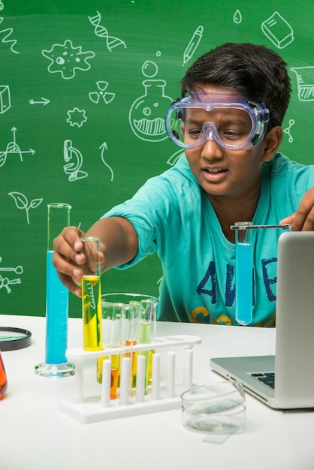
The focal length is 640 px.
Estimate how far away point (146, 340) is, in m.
1.02
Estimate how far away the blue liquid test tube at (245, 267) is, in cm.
113.1
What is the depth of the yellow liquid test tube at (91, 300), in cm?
99.4
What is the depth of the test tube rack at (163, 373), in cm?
95.5
